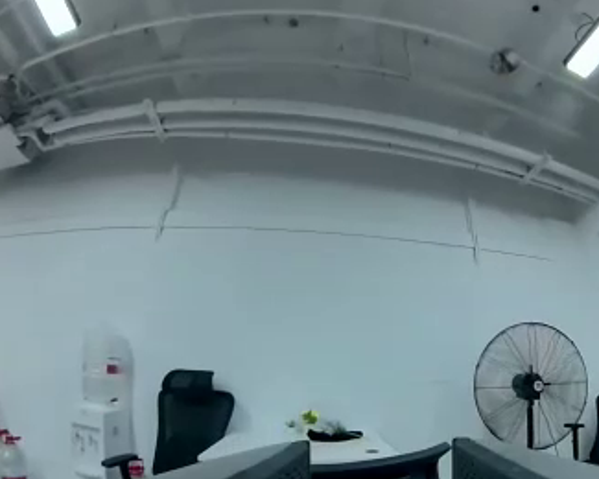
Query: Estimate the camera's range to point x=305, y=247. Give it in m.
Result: That's 2.19 meters.
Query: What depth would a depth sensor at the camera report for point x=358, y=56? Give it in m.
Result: Depth: 2.52 meters.
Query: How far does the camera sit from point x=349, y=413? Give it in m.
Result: Somewhere near 1.61 meters.
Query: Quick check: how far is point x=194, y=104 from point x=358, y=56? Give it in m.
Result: ~1.54 meters
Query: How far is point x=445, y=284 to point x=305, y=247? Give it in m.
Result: My estimate is 1.15 meters.
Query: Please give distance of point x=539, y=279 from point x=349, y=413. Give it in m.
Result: ~2.15 meters
